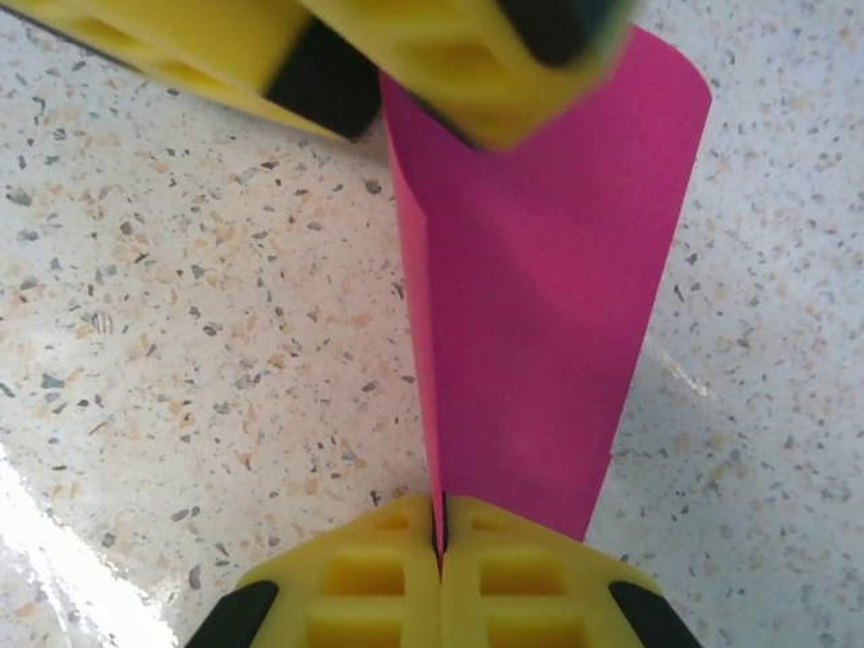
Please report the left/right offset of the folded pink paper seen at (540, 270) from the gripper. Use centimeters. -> 2.3 cm to the right.
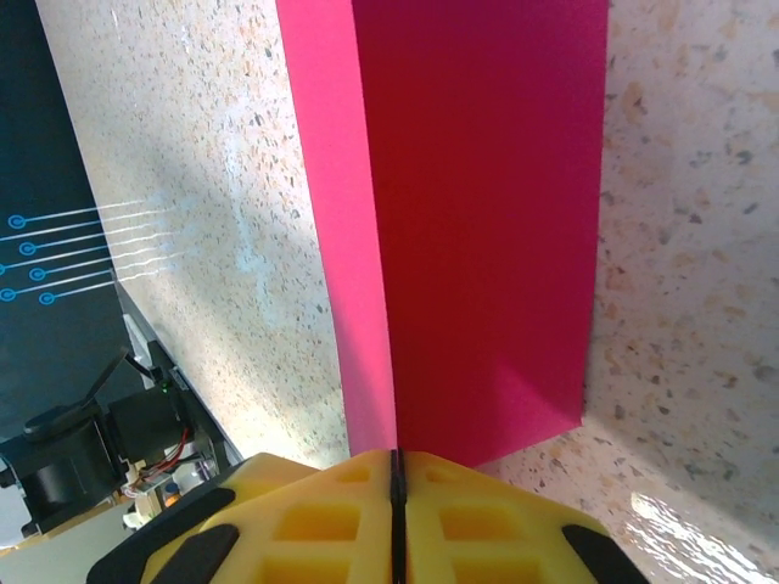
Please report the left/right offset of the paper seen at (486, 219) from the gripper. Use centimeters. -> 1.4 cm to the right.
